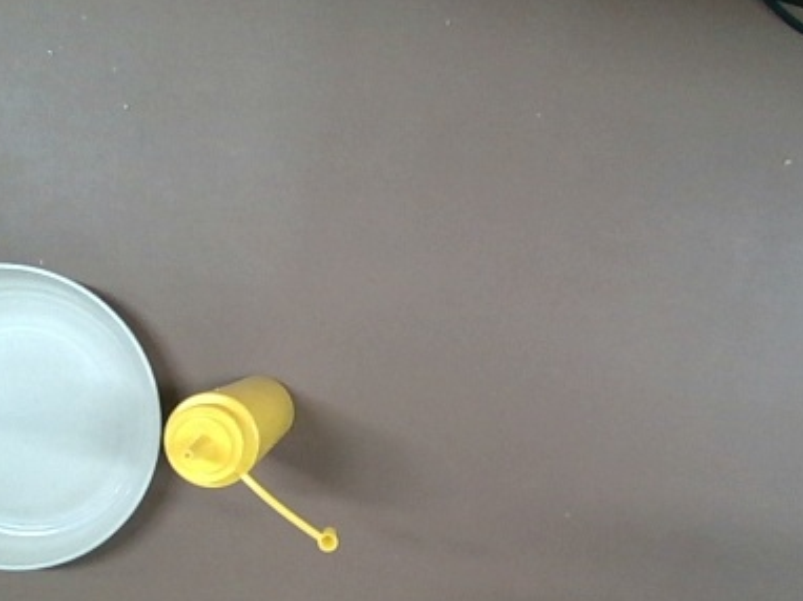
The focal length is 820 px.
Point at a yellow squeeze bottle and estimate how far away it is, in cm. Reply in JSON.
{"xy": [223, 429], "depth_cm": 39.6}
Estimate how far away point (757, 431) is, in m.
0.54
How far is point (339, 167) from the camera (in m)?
0.52
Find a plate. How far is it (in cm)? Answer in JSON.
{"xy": [3, 396], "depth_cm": 53.3}
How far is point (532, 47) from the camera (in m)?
0.52
